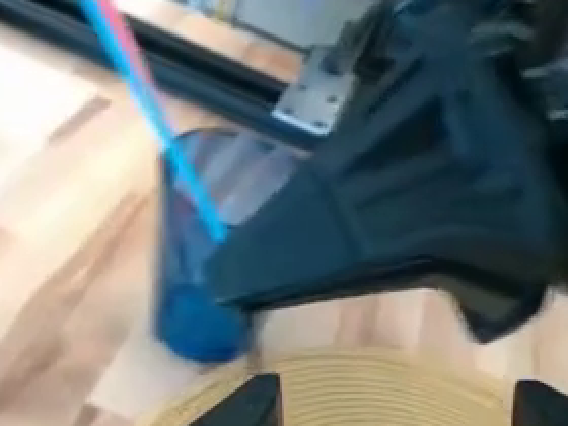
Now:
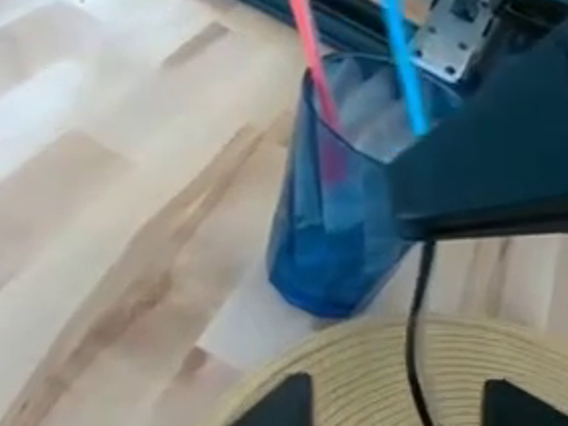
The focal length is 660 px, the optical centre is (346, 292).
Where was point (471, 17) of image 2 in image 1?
[339, 71]
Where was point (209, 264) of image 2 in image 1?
[97, 325]
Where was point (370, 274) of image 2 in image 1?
[244, 321]
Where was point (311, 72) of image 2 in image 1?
[167, 154]
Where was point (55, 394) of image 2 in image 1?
out of view
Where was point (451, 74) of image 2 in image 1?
[320, 127]
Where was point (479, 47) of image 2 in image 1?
[345, 101]
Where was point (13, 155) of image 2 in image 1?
out of view
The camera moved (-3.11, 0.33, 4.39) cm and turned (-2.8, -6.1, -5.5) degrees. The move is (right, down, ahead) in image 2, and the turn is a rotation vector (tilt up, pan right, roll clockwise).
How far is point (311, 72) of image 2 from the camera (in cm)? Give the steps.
In image 1: (167, 154)
Lens distortion: small
With the camera's turn undone = (167, 154) rotated by (2.8, 6.1, 5.5) degrees = (254, 110)
Parallax in x = 254 − 311 = -57 px
Pixels from centre = 254 − 346 = -92 px
Depth = (focal length × move right − pixels from centre × move ahead) / parallax = (660 × (-3.11) − (-92) × 4.39) / (-57) = (-2052.6 − (-403.88)) / (-57) = -1648.72 / (-57) = 28.9 cm
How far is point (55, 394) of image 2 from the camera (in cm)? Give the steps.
In image 1: out of view, so can't triangulate
Depth by eye ≈ 27.7 cm
